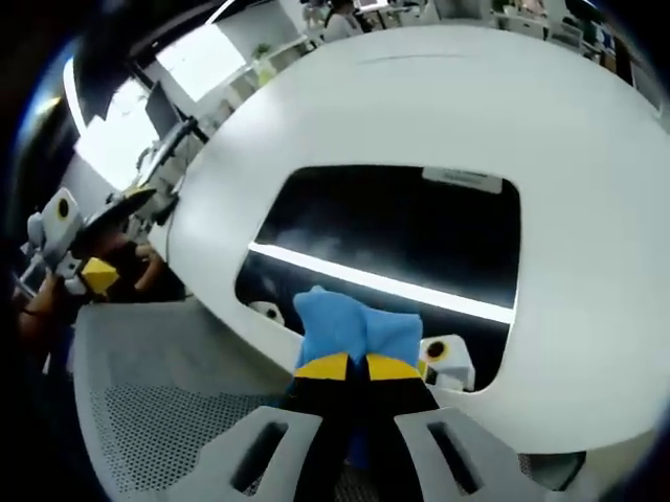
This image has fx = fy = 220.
<question>Pixel <235, 298> closer than 10 in to the lens? Answer yes or no.</question>
<answer>Yes</answer>
<question>So how far away from us is pixel <296, 131> in this picture? No need to be exact.</question>
<answer>12 in, roughly.</answer>
<question>Estimate depth: pixel <386, 334>. No need to be exact.</question>
<answer>The depth is 4 in.</answer>
<question>Q: distance between pixel <386, 334> and pixel <296, 131>? No need to be exact.</question>
<answer>12 in</answer>
